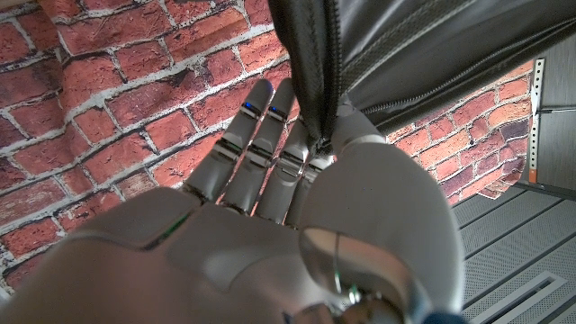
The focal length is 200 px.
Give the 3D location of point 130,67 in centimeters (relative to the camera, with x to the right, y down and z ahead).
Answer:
(-33.0, -19.3, 40.8)

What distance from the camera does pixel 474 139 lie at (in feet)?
2.340

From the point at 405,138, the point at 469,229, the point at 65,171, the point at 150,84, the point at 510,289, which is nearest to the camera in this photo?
the point at 150,84

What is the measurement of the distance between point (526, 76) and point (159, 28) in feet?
3.616

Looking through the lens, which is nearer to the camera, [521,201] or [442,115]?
[442,115]

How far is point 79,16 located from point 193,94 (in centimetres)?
22.5

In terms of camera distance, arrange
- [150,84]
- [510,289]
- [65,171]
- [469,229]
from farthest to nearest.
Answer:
[469,229] > [510,289] > [65,171] > [150,84]

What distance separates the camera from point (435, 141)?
67.6 cm

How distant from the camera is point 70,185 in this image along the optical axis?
48.4 cm

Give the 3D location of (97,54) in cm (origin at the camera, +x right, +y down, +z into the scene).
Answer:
(-37.5, -20.5, 38.7)

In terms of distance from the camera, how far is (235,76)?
0.477 meters

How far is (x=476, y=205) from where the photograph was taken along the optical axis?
1.677 m

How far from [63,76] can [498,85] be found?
47.13 inches

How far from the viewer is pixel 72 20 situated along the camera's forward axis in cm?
37.7

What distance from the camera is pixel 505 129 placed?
73.3 centimetres

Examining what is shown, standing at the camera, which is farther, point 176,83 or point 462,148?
point 462,148

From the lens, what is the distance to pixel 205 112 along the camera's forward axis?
469mm

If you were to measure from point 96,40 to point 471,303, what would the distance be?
179.5 cm

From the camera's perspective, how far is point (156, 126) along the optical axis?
17.04 inches

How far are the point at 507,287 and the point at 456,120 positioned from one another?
1.084 meters

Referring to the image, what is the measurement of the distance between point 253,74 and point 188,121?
18.8 centimetres

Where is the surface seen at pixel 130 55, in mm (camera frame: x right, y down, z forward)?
(-329, -215, 409)

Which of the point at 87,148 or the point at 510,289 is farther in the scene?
the point at 510,289
